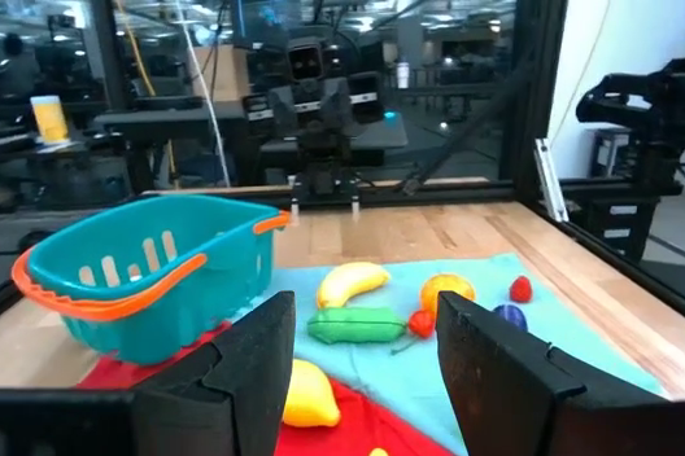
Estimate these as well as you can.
Operator: Seen from the camera, does reaching the orange pumpkin at pixel (450, 280) from its right put the hand between the green pepper at pixel (339, 324) and the orange pumpkin at pixel (450, 280)?
Robot: no
Operator: If you faced the camera, which of your ears, right or left, would be farther from the orange pumpkin at pixel (450, 280)?
Robot: right
